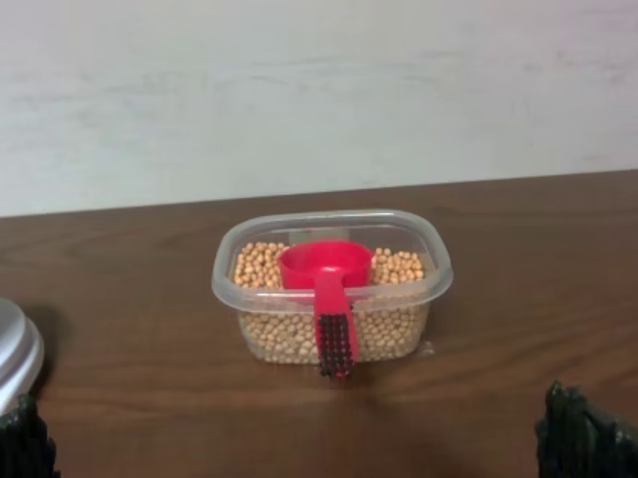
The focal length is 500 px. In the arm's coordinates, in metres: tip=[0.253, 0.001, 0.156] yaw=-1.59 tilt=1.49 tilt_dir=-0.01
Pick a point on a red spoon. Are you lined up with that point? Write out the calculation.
Red spoon: at (325, 267)
Spot straight below the gripper: below the picture
Error right in the picture ≈ 0.018 m
Error up in the picture ≈ 0.242 m
Picture right, in the arm's axes = (cos(yaw), sin(yaw)) = (cos(-1.59), sin(-1.59)) = (-0.019, -1.000)
Picture up, in the arm's axes = (-sin(yaw), cos(yaw)) = (1.000, -0.019)
Move = error right × picture right + error up × picture up = 0.018 × (-0.019, -1.000) + 0.242 × (1.000, -0.019) = (0.242, -0.023) m
New position = tip + move = (0.253, 0.001) + (0.242, -0.023) = (0.495, -0.022) m
Distance to move = √(0.242² + (-0.023)²) = 0.243 m
Lined up (within 0.02 m)? 0.243 ≥ 0.02, so no
